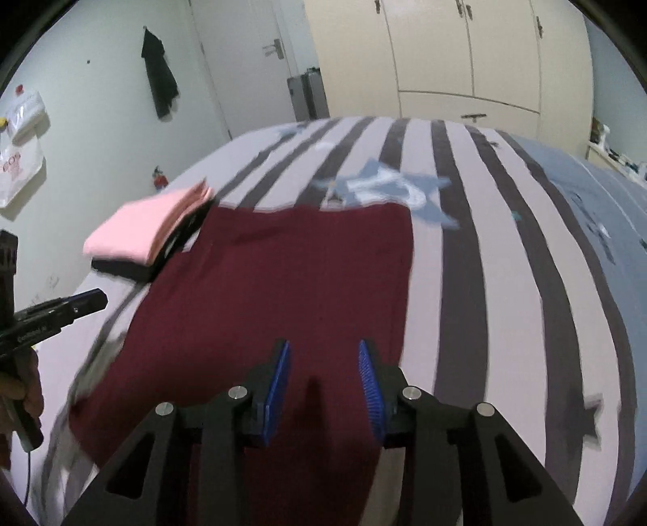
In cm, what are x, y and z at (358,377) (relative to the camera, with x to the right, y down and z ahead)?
(2.3, 6.5, 15.6)

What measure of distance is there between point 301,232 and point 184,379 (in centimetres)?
18.6

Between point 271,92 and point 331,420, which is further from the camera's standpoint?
point 271,92

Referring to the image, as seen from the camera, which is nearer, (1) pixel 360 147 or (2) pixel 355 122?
(1) pixel 360 147

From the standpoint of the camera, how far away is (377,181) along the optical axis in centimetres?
34.3

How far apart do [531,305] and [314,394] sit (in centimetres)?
19.8

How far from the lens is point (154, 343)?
19.3 cm

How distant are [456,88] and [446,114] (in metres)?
0.161

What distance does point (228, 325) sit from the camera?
20.0cm

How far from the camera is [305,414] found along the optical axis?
145 millimetres

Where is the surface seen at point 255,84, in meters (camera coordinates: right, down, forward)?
(-0.559, -1.598, 1.520)

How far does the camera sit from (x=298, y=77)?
3.611 ft

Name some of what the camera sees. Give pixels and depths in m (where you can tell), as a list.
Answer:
- maroon shirt (275,291): 0.218 m
- door (242,60)
- striped bed (501,283): 0.187 m

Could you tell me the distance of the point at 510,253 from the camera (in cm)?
20.8

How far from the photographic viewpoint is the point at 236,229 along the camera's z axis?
0.966 feet

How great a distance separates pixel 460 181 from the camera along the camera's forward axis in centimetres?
31.5

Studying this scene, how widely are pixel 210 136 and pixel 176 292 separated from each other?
7.474 ft
